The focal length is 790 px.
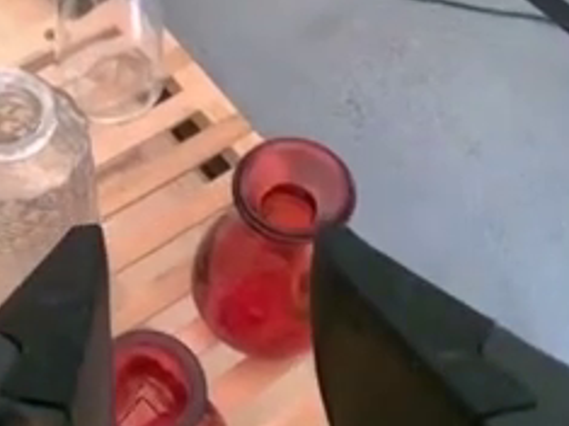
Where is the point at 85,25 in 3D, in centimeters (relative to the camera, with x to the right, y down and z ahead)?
(-9.6, -9.1, 36.8)

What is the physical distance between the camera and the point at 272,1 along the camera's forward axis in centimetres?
178.5

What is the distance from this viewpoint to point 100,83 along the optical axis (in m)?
0.395

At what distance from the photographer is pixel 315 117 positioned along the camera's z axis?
165.4 cm

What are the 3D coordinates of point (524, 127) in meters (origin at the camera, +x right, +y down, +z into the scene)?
(0.478, -0.180, 1.720)

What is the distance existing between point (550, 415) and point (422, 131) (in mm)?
1635

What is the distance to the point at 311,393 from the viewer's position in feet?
1.168

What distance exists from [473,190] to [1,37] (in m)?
1.175

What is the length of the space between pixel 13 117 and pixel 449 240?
137.3 centimetres

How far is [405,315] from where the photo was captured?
3.33 inches

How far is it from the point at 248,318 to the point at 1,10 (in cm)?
43.5

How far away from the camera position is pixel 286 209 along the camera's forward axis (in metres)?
0.292

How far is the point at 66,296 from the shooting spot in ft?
0.279

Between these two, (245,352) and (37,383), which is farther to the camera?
(245,352)

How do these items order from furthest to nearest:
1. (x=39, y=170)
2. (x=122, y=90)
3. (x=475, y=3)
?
(x=475, y=3) → (x=122, y=90) → (x=39, y=170)

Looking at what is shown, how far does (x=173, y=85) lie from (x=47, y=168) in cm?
17.7

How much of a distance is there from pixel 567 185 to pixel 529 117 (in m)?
0.165

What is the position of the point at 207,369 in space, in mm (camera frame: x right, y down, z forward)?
(-36, 69, 357)

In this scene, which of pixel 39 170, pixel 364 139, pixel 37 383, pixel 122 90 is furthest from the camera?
pixel 364 139

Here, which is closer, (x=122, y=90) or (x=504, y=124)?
(x=122, y=90)

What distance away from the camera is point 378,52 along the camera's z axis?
5.772ft

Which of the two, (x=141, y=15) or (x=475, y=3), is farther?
(x=475, y=3)

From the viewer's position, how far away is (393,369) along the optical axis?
0.083m
